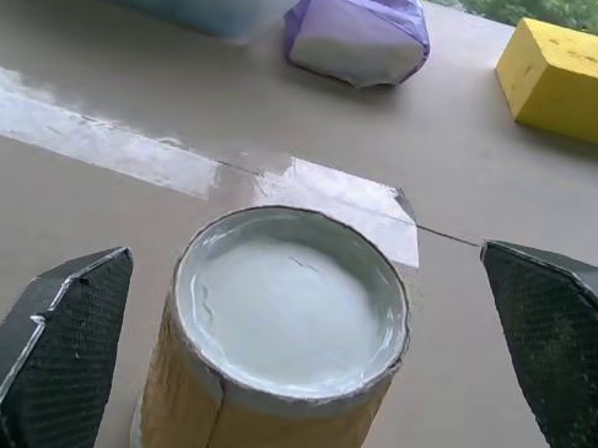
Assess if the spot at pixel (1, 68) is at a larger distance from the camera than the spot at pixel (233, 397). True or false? True.
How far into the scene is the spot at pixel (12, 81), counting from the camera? 26 centimeters.
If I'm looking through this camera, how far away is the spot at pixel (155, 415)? 11 centimeters.
